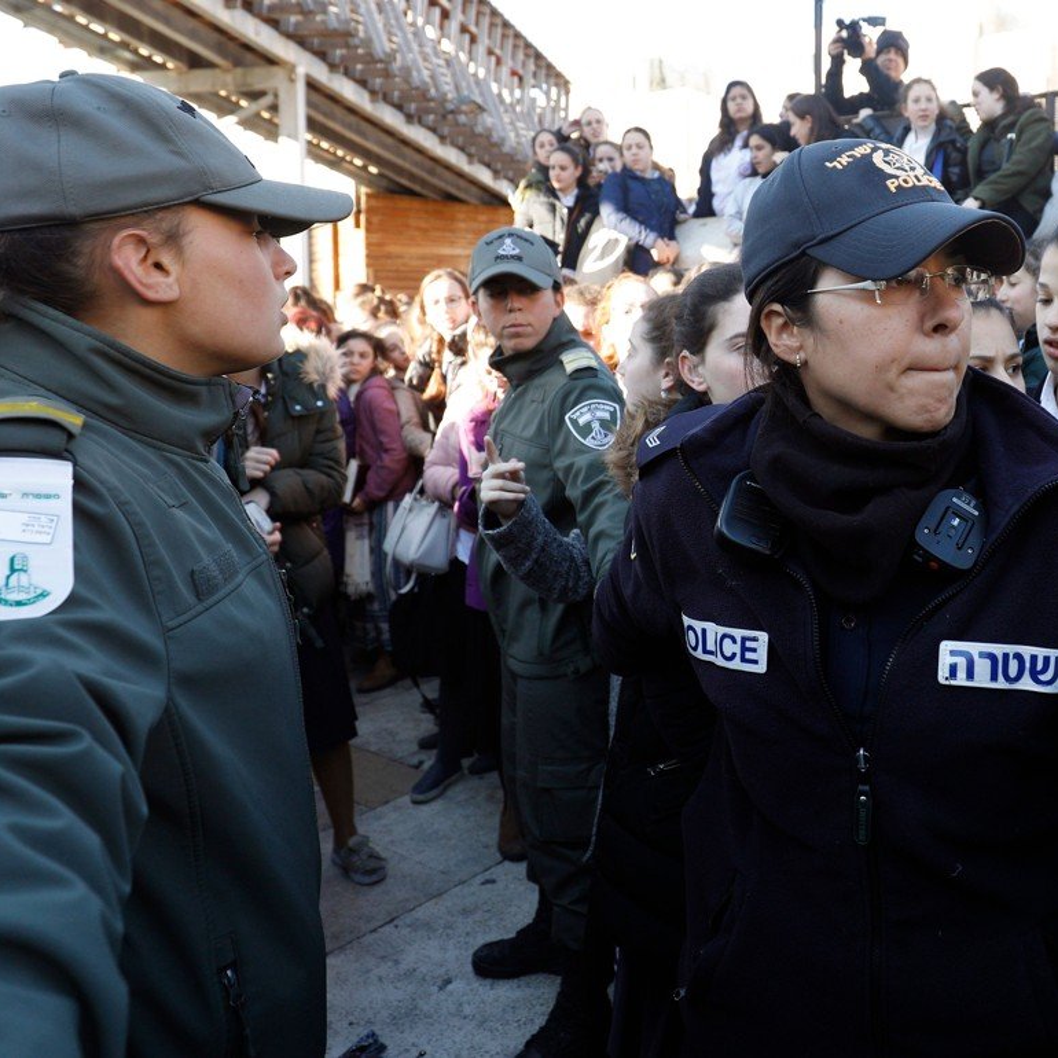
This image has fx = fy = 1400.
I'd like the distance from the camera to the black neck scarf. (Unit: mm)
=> 997 mm
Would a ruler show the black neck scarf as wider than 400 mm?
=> no
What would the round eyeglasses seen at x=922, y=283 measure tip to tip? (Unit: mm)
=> 139 mm
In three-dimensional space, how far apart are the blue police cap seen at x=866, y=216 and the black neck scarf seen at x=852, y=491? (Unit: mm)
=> 196 mm
